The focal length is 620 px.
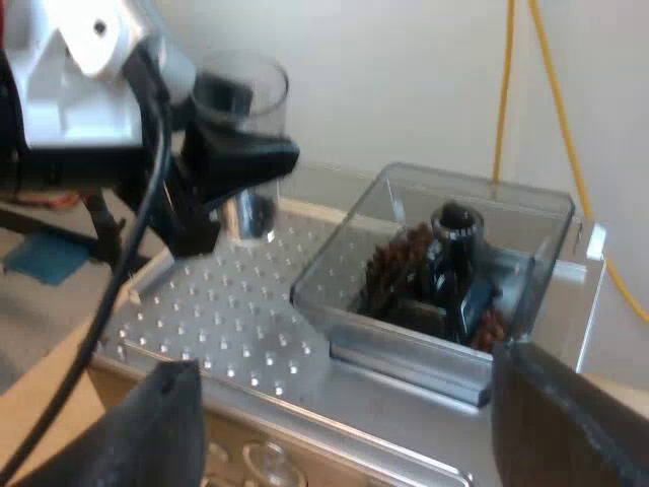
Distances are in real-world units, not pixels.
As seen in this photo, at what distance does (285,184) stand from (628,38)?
70.6 centimetres

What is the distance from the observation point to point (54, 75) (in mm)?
265

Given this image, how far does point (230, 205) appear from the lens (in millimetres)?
382

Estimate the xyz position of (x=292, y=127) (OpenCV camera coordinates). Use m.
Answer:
(-0.093, -0.288, 1.396)

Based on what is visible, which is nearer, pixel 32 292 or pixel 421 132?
pixel 421 132

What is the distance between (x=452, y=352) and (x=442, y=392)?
1.91 inches

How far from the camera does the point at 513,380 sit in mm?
105

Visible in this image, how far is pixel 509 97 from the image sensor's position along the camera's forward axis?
1112 millimetres

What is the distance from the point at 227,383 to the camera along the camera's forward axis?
1.275 feet

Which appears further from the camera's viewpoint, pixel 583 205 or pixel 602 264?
pixel 583 205

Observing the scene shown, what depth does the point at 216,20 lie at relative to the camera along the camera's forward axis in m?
1.34

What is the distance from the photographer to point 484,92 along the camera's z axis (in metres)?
1.13

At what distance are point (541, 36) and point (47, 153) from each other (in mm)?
928

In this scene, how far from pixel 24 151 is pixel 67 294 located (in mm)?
2126

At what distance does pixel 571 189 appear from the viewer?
1156mm

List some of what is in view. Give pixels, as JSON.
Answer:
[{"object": "clear bean hopper", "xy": [446, 265]}, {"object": "measuring glass", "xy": [243, 102]}]

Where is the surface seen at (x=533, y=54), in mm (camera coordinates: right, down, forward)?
(335, -337, 1046)

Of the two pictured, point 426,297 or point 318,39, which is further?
point 318,39
